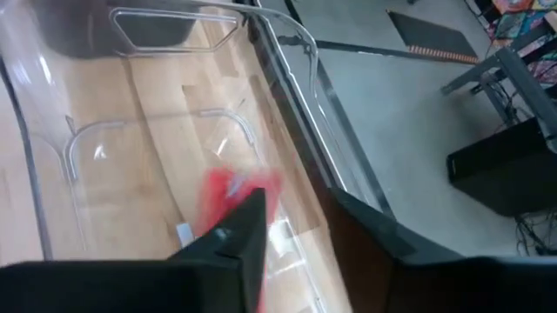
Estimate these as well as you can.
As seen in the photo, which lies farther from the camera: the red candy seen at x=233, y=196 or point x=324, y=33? point x=324, y=33
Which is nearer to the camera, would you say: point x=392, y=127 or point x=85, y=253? point x=85, y=253
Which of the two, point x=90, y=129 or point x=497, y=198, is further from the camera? point x=497, y=198
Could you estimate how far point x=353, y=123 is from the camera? roughly 1.751m
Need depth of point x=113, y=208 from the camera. roughly 0.193m
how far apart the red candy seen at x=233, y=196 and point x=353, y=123 roughly 1.625m
